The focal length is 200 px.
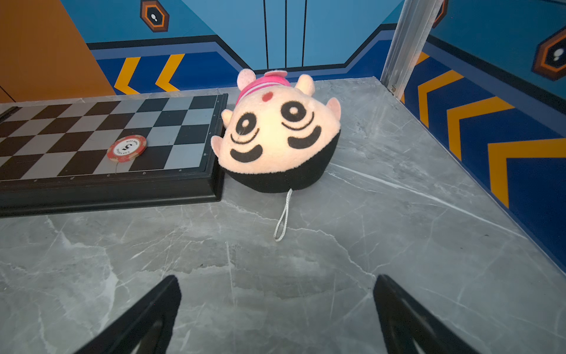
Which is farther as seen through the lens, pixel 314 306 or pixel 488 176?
pixel 488 176

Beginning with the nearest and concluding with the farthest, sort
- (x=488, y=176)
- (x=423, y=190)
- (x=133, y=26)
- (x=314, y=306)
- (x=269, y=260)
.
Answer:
1. (x=314, y=306)
2. (x=269, y=260)
3. (x=423, y=190)
4. (x=488, y=176)
5. (x=133, y=26)

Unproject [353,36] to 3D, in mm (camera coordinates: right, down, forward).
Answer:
(150, -246, 387)

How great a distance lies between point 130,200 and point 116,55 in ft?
1.038

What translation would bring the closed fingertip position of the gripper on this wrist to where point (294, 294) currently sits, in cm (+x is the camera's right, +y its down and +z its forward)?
(1.6, 4.3, 6.6)

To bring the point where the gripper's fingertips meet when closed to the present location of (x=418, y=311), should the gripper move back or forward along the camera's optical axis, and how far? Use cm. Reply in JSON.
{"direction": "back", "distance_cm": 2.6}

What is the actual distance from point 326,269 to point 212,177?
13.5 centimetres

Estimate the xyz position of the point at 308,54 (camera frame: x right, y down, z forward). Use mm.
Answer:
(64, -222, 403)

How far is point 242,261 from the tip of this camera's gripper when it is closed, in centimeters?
9.2

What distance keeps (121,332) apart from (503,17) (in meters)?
0.440

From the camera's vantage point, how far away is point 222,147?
0.185m

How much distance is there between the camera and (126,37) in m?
0.355

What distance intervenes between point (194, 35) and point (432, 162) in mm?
427

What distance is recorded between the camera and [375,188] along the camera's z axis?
225 millimetres

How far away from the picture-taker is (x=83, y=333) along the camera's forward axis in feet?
0.483

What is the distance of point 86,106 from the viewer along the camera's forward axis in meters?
0.288

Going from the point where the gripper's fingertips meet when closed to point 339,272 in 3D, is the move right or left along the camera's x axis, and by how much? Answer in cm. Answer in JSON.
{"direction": "right", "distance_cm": 5.5}

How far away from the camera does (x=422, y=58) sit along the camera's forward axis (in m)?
0.369

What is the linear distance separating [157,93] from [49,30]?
0.589 ft

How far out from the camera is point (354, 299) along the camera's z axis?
15.6cm

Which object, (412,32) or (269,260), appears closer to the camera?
(269,260)

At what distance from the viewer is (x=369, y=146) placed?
0.891 ft

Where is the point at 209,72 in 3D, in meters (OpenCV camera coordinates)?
(-0.137, -0.190, 0.408)

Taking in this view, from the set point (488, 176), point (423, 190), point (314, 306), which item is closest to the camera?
point (314, 306)

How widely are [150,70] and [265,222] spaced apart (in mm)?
388

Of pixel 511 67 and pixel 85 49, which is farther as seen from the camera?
pixel 85 49

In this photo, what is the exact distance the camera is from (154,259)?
181 millimetres
